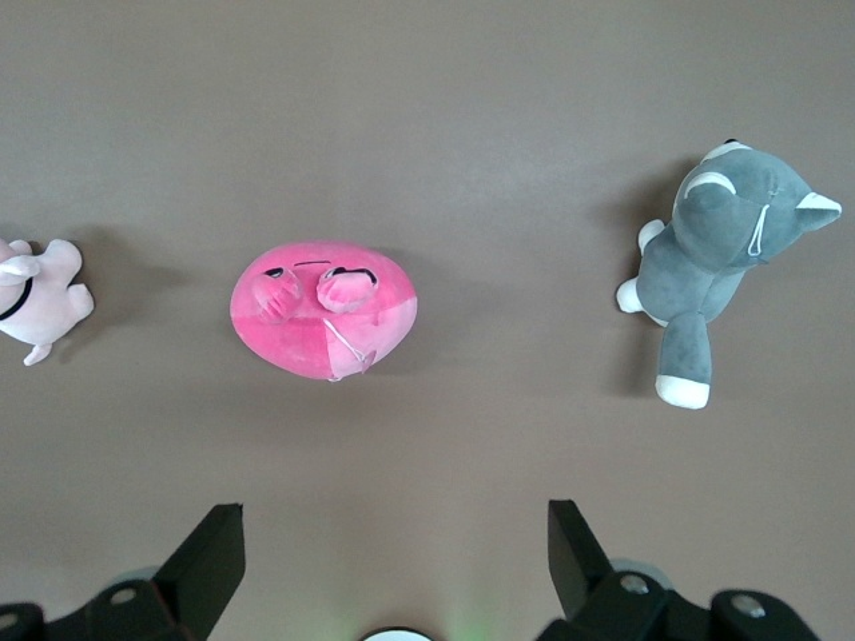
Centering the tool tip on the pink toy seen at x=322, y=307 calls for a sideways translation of 8.3 cm left.
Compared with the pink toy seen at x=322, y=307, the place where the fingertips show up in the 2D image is lower.
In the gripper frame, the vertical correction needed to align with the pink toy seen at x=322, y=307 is 3.8 cm up.
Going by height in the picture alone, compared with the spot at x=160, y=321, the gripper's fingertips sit lower.
